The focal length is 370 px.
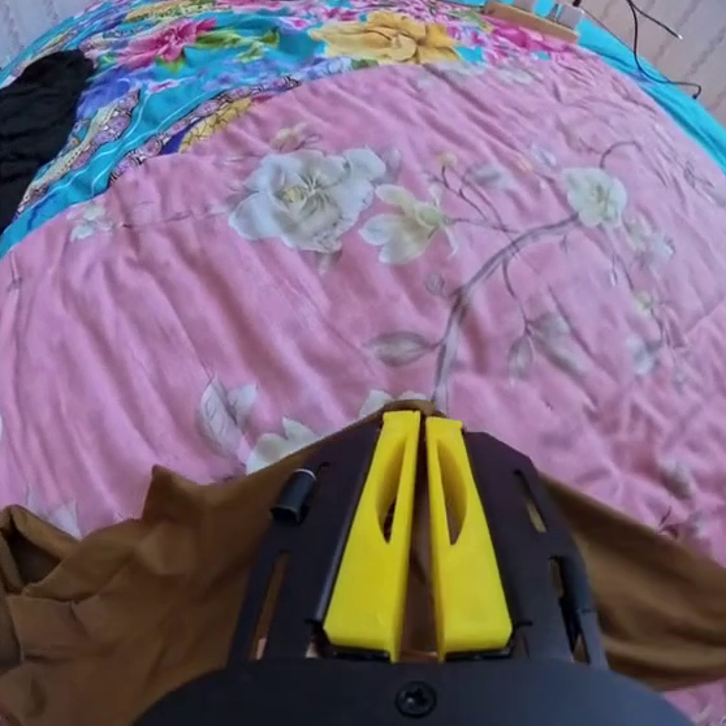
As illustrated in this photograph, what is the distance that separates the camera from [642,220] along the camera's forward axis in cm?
32.4

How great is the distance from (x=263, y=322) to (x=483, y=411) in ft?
0.552

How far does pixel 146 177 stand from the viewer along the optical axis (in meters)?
0.325

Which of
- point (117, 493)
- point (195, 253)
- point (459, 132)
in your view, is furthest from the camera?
point (459, 132)

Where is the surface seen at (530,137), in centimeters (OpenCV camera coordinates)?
(17.8, -26.7, 35.3)

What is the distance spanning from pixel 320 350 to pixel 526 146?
321 mm

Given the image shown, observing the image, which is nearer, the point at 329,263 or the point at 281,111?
the point at 329,263

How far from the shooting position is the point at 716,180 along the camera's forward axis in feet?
1.286

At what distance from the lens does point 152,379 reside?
24.3cm

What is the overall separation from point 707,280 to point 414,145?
373 mm

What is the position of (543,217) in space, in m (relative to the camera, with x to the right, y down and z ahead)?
(0.163, -0.142, 0.306)

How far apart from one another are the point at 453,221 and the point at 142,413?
0.280m

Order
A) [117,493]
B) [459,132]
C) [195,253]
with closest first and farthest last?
[117,493]
[195,253]
[459,132]

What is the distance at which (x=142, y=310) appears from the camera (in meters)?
0.259

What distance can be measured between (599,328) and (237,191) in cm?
33.4

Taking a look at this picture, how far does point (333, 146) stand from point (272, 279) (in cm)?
15.4

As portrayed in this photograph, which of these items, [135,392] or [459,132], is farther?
[459,132]

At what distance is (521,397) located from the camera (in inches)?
9.88

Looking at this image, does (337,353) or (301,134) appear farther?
(301,134)

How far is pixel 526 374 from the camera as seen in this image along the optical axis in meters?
0.257

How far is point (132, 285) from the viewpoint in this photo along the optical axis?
0.266m

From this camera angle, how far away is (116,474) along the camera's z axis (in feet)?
0.731

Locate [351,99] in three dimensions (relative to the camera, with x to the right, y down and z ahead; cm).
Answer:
(-2.4, -29.3, 35.7)
